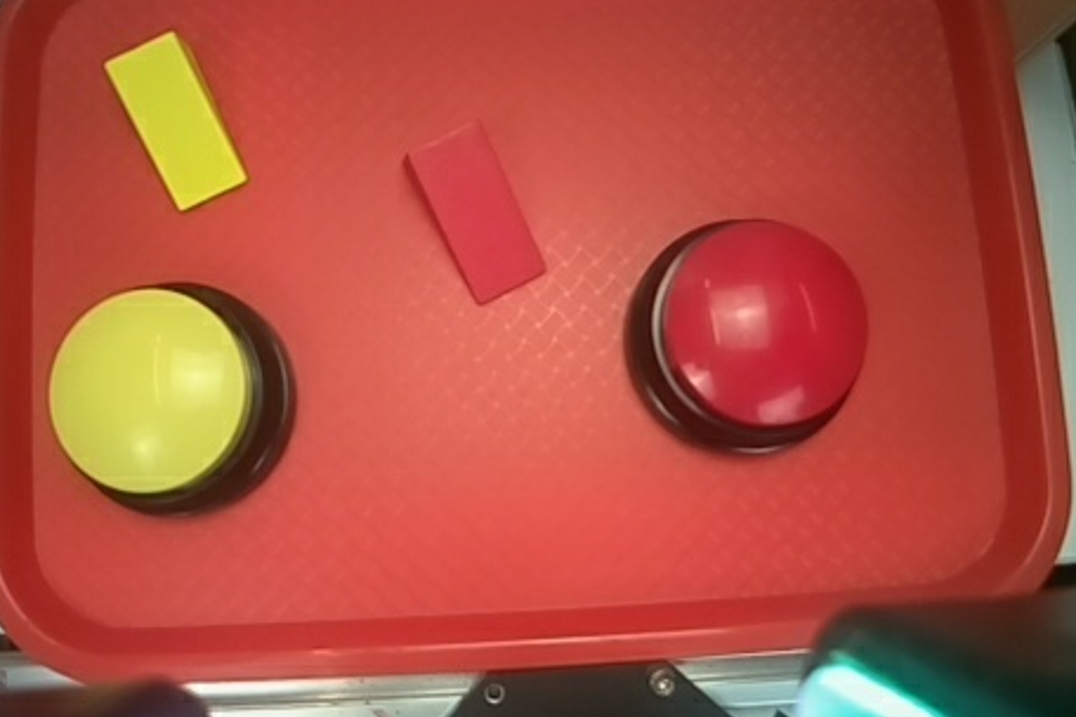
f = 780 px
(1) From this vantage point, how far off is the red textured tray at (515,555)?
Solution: 29.7 centimeters
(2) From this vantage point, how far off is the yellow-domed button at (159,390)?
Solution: 26.4 centimeters
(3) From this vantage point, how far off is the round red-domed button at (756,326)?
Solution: 27.1 centimeters
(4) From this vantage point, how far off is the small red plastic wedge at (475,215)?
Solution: 29.3 centimeters
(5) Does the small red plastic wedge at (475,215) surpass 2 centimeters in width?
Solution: yes
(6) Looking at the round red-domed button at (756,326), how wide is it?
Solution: 7.8 centimeters
